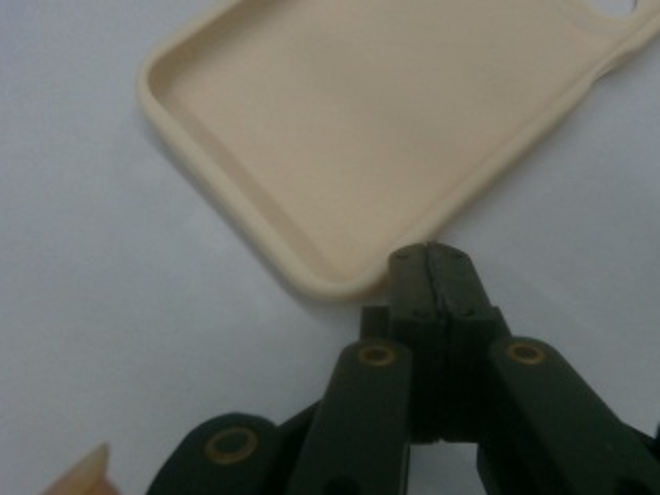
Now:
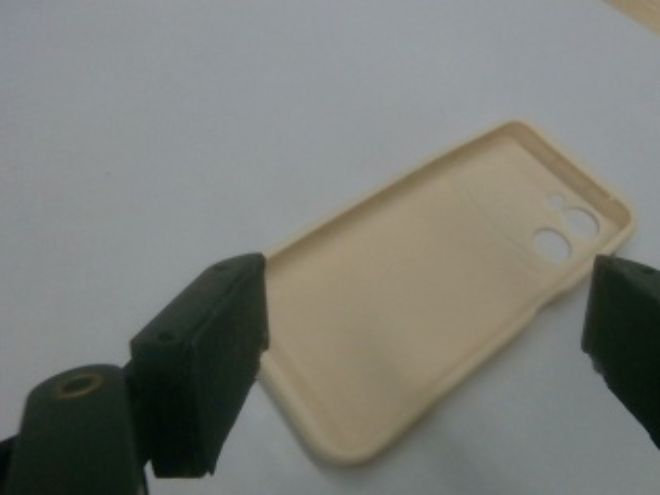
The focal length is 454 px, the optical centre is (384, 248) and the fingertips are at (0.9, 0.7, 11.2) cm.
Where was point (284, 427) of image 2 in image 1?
[253, 261]
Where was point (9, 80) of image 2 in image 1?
out of view
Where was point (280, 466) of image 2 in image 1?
[255, 309]
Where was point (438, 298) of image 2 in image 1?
[449, 79]
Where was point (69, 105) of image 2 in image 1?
out of view
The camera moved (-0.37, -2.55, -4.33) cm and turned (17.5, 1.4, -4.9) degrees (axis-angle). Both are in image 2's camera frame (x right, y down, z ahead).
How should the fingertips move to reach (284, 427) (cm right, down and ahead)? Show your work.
Same point in image 1: (253, 261)
Lens distortion: small
Corrected for the turn = (253, 261) rotated by (-17.5, -1.4, 4.9) degrees = (226, 393)
Shift in x = 226 − 284 = -58 px
Pixels from centre = 226 − 384 = -158 px
Depth = (focal length × move right − pixels from centre × move ahead) ÷ shift = (454 × (-0.37) − (-158) × (-4.33)) ÷ (-58) = (-167.98 − 684.14) ÷ (-58) = -852.12 ÷ (-58) = 14.7 cm
Right of the camera = (x − centre x) × depth ÷ focal length = (284 − 384) × 14.7 ÷ 454 = -3.2 cm
Down from the camera = (y − centre y) × depth ÷ focal length = (427 − 248) × 14.7 ÷ 454 = 5.8 cm
Offset = (right, down, depth) − fingertips = (-3.2, 5.8, 14.7) − (0.9, 0.7, 11.2) = (-4.1, 5.1, 3.5) cm
Would the fingertips close on that exact spot? no
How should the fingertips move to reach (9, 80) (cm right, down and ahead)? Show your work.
Same point in image 1: out of view, so can't triangulate
Depth ≈ 21.4 cm
Right of the camera ≈ -17.9 cm
Down from the camera ≈ -8.1 cm
Offset = (right, down, depth) − fingertips = (-17.9, -8.1, 21.4) − (0.9, 0.7, 11.2) = (-18.8, -8.8, 10.2) cm
Would the fingertips close on that exact spot? no
